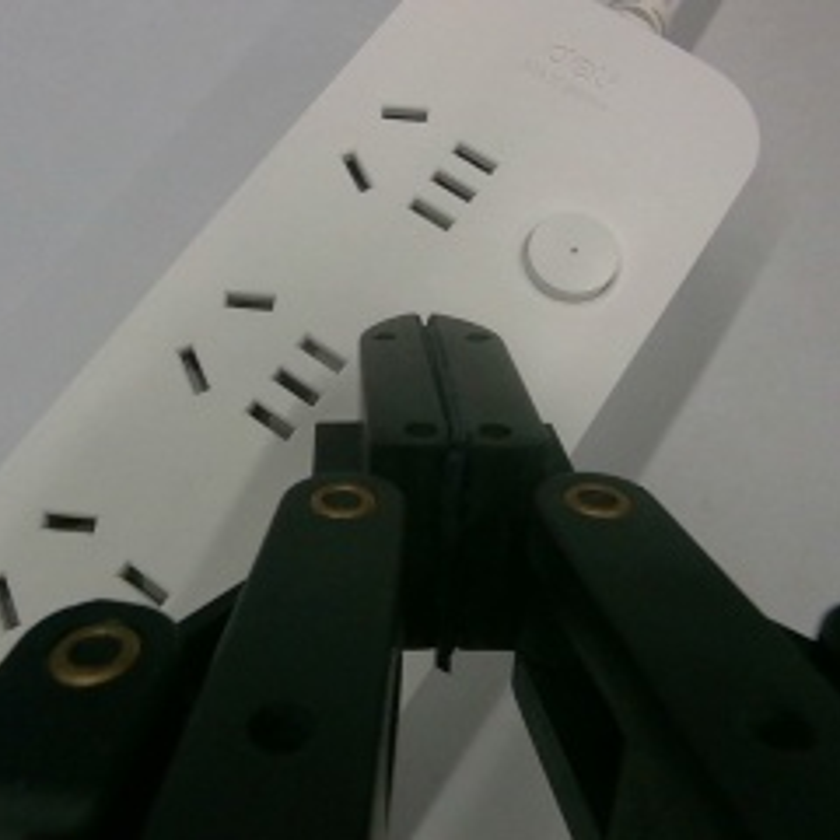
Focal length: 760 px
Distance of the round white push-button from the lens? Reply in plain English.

11.9 cm or so.

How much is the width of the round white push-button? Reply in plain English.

I'd say 1.4 cm.

